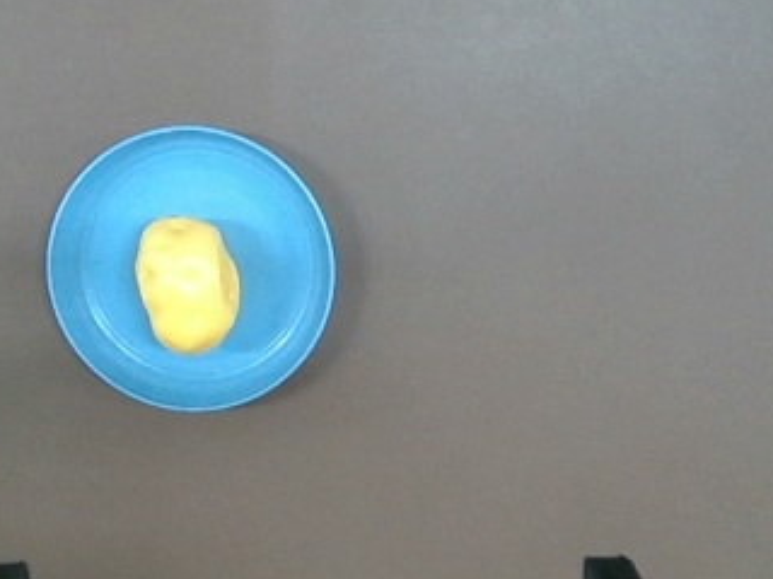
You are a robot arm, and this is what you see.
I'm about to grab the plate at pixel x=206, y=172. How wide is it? About 19.7 cm, judging by the image.
